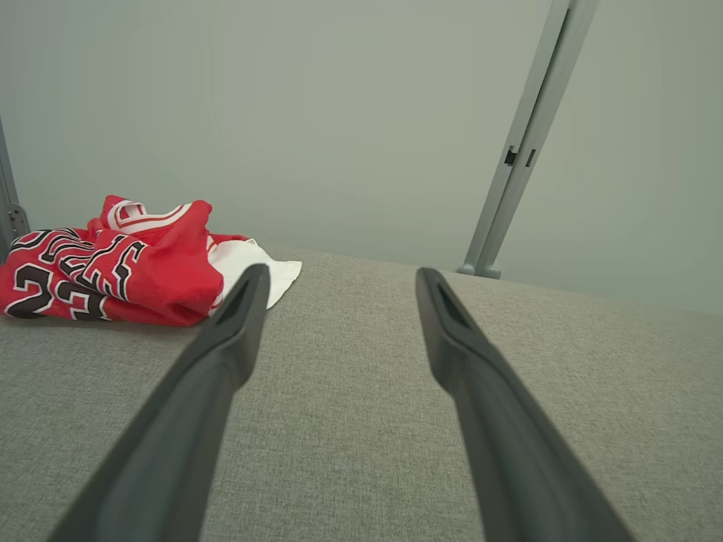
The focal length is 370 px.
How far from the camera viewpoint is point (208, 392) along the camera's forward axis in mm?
71

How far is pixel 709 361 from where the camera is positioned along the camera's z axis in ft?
1.290

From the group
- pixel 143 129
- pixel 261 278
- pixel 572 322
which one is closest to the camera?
pixel 261 278

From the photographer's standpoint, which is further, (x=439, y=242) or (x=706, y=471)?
(x=439, y=242)

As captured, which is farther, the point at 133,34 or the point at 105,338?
the point at 133,34

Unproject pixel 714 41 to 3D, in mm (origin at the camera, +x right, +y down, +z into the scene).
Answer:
(586, -380, 602)

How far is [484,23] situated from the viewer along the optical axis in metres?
0.561

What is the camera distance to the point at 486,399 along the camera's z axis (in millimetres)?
75

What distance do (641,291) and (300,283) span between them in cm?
84.8

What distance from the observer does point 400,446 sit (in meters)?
0.241

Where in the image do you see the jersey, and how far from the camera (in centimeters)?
(128,272), 25.4 centimeters

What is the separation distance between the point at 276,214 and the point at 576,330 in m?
0.496

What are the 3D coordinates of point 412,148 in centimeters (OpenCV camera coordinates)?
(8.8, -21.6, 64.9)

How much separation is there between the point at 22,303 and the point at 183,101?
1.337 ft

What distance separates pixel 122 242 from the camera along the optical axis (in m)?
0.276

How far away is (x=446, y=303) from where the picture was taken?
99 millimetres

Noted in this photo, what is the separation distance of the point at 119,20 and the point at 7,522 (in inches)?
23.28

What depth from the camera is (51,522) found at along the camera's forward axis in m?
0.163
